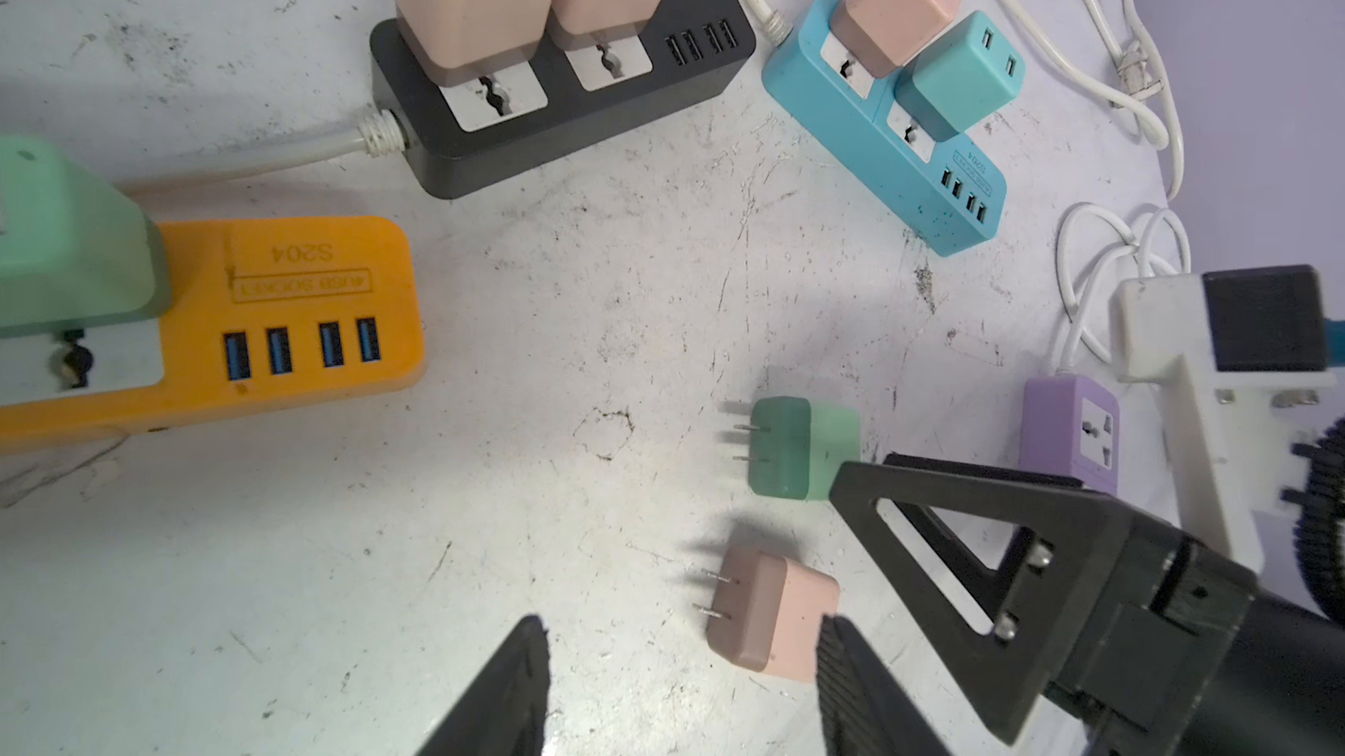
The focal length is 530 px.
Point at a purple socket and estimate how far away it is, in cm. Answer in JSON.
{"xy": [1072, 429], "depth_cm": 31.6}
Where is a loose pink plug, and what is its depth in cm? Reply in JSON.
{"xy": [773, 622], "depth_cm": 21.0}
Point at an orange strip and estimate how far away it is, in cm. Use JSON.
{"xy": [277, 308], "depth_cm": 15.2}
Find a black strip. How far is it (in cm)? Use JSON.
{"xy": [571, 104], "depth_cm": 20.2}
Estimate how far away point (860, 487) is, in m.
0.184
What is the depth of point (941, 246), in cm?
32.7
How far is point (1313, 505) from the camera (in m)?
0.153
